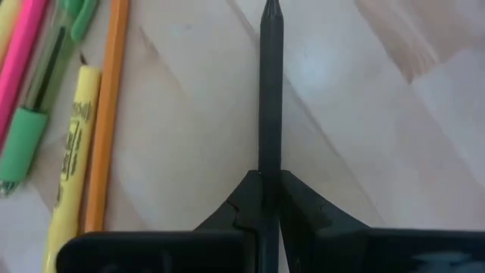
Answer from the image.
Q1. How much further along its pointing direction must the tool tip go to reach the level of the thin black pen at (x=270, y=83)?
A1. 0.010 m

Q2. To aim at the thin black pen at (x=270, y=83), where should the TCP go, across and up or down?
A2. 0.001 m right, then 0.040 m up

